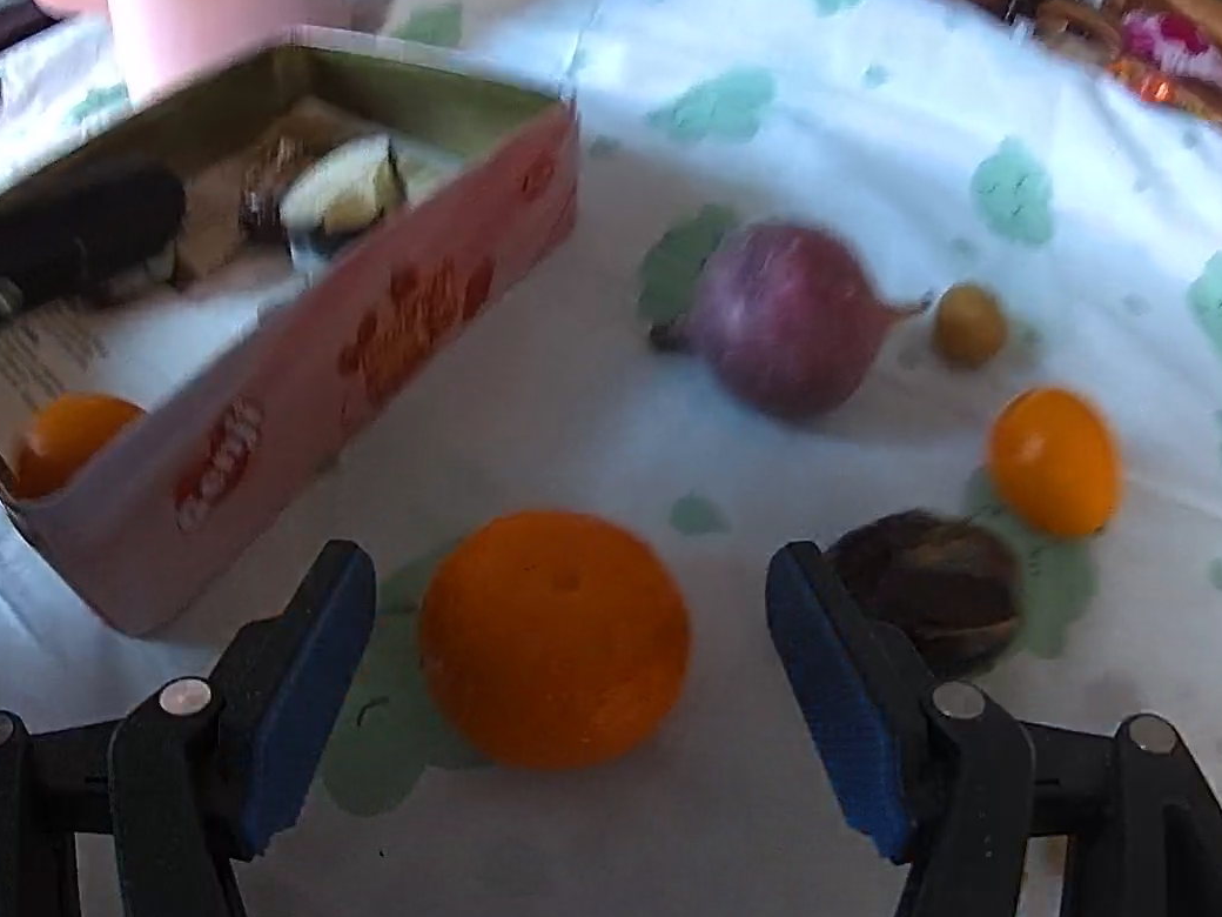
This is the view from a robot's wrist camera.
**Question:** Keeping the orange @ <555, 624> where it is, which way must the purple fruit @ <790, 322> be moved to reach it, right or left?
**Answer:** left

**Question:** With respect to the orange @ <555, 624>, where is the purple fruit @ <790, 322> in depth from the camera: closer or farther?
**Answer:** farther

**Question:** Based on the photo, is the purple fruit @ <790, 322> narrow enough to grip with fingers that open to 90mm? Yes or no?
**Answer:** yes

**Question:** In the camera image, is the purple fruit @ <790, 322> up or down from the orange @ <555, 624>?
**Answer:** up

